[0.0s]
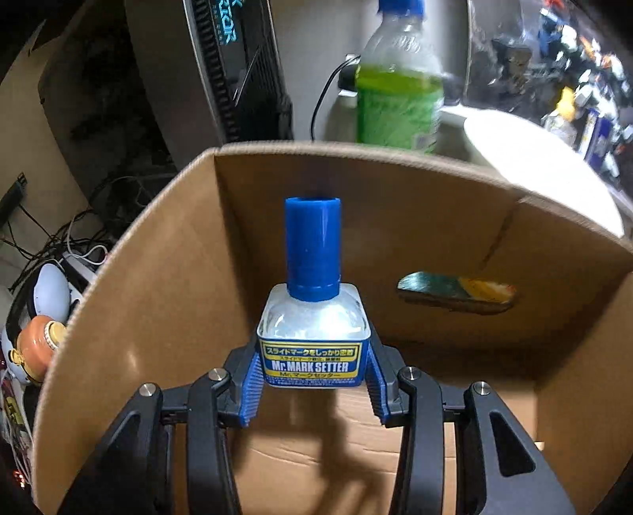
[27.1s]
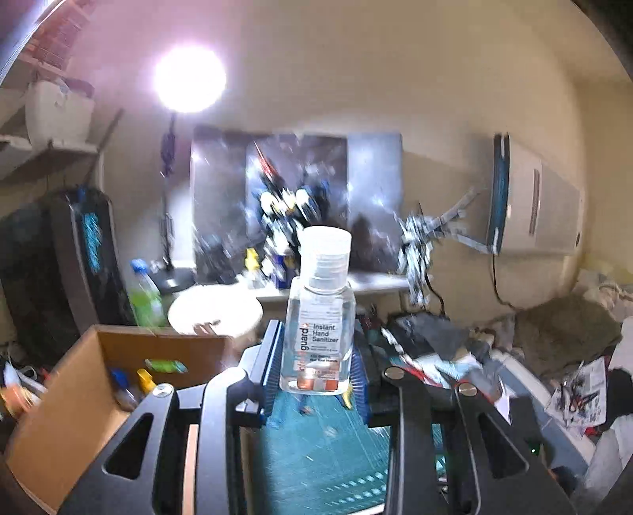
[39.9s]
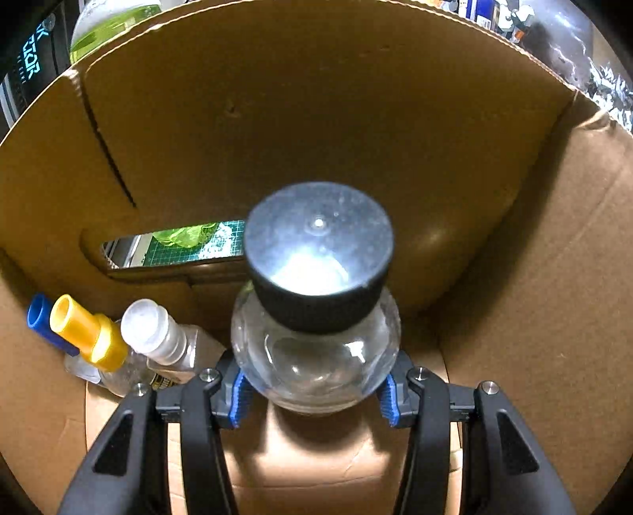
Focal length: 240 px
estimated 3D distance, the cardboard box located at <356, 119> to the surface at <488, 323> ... 10 centimeters
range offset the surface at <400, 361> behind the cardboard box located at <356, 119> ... 4 centimeters
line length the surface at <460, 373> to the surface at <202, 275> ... 14 centimeters
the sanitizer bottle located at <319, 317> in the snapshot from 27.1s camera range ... 9 centimeters
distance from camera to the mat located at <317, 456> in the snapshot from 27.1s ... 28 centimeters
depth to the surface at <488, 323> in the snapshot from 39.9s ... 9 centimeters
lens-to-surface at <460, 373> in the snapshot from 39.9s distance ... 11 centimeters
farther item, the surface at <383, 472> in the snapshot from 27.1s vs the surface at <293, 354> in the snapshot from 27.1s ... the surface at <383, 472> in the snapshot from 27.1s
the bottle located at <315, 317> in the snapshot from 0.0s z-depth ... 9 centimeters
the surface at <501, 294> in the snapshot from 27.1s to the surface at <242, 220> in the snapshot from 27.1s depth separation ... 34 centimeters
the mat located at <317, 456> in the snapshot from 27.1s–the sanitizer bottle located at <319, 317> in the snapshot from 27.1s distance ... 33 centimeters
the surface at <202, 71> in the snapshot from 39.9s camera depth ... 3 centimeters
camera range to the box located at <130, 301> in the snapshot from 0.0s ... 7 centimeters
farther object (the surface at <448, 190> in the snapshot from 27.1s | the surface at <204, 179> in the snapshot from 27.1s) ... the surface at <448, 190> in the snapshot from 27.1s
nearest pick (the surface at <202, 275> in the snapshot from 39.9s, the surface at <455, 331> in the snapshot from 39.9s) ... the surface at <202, 275> in the snapshot from 39.9s
